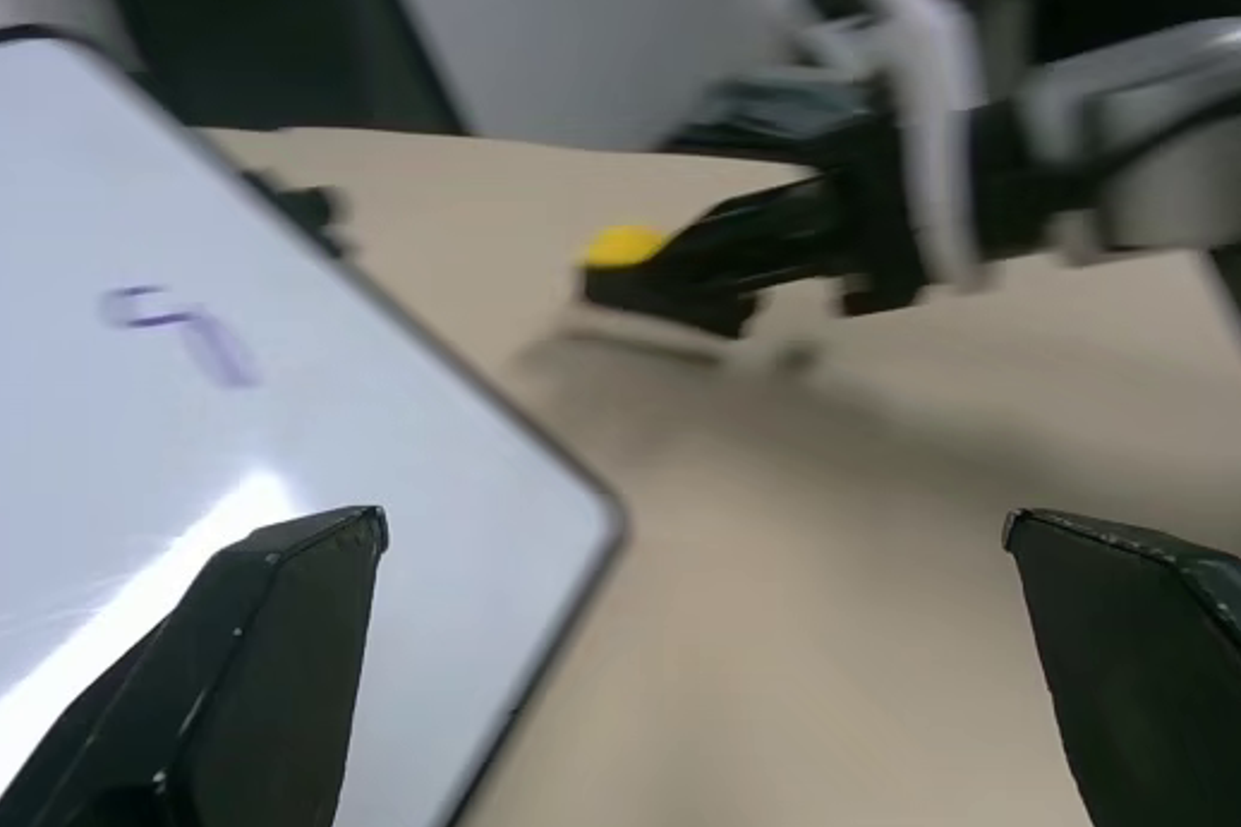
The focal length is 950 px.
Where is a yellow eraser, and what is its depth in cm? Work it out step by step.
Pixel: (619, 245)
Endpoints: (590, 246), (662, 246)
Apparent span = 662 - 590 = 72 px
Real span ≈ 2.6 cm
Distance from the camera = focal length × real span / apparent span = 950 × 2.6 / 72 = 34.3 cm
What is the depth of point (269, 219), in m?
0.247
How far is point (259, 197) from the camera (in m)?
0.250
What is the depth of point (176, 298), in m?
0.215
